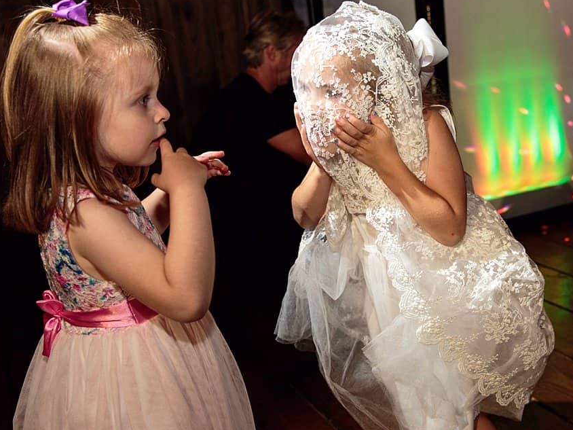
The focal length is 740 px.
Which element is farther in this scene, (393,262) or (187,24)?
(187,24)

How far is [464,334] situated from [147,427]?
636 mm

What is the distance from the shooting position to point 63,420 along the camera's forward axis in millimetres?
1305

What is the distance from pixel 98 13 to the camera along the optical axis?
1.28 m

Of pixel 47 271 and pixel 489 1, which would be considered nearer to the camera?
pixel 47 271

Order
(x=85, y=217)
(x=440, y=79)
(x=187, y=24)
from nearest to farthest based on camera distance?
1. (x=85, y=217)
2. (x=440, y=79)
3. (x=187, y=24)

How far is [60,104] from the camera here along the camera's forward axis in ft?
3.98

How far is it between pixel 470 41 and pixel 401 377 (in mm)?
2579

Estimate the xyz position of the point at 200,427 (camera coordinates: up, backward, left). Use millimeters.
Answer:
(-384, -1329, 155)

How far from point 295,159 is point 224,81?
155 centimetres

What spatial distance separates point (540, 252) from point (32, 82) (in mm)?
2742

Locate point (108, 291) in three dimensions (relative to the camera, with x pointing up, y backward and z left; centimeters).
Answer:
(-13, -128, 31)

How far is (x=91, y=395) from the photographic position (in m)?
1.28

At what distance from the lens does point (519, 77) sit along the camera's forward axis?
379 cm

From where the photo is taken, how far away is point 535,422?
2032 millimetres

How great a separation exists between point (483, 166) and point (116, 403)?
2.85 m

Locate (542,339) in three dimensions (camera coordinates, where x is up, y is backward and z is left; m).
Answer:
(-0.26, -1.52, -0.53)

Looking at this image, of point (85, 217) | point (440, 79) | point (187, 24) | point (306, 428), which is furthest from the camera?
point (187, 24)

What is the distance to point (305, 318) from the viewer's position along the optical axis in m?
1.71

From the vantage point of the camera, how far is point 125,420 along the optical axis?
4.20ft

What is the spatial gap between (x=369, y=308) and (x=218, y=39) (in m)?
3.26

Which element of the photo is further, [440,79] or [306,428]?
[440,79]

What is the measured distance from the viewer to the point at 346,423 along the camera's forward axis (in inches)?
85.0
